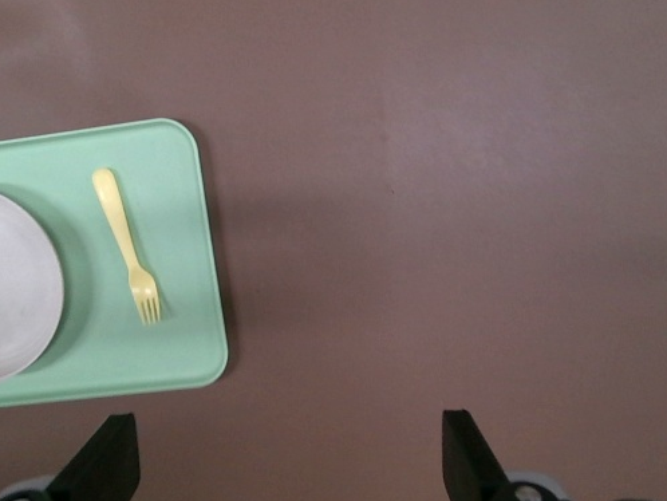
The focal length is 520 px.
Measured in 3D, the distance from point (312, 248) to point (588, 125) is 11.1 inches.
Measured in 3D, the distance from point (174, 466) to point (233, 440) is 2.8 inches.
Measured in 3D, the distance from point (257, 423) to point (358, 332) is 5.5 inches.
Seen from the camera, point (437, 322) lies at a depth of 20.0 inches.
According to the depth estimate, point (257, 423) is 20.9 inches from the camera.
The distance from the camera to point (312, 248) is 19.8 inches.
